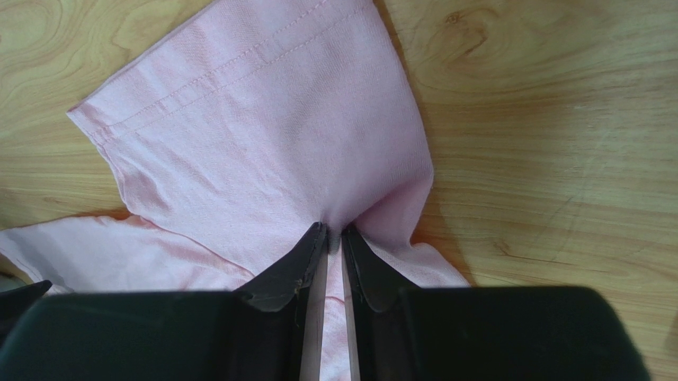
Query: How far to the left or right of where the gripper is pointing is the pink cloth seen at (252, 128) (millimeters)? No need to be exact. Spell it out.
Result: thirty-one millimetres left
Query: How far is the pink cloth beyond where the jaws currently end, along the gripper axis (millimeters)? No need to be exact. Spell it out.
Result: twenty-one millimetres
